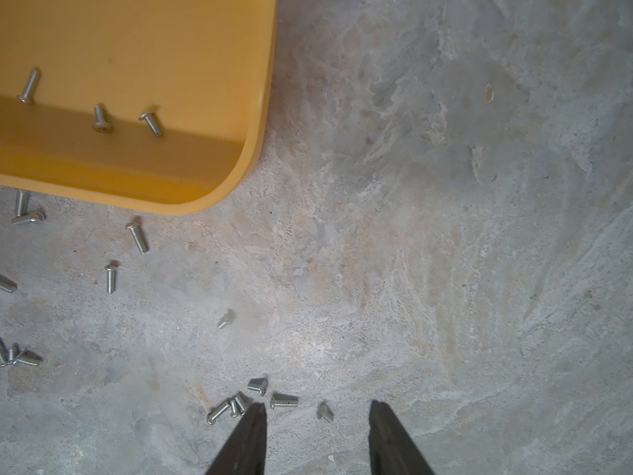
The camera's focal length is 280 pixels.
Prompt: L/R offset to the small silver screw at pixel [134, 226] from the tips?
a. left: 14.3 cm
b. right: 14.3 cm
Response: a. left: 14.3 cm

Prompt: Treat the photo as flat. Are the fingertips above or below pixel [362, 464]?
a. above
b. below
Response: a. above

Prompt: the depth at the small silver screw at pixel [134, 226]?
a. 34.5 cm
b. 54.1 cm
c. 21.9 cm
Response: c. 21.9 cm

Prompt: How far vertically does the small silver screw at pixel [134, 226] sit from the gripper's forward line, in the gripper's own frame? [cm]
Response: Up: 0.7 cm.

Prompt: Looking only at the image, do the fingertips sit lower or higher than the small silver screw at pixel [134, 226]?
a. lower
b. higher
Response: a. lower

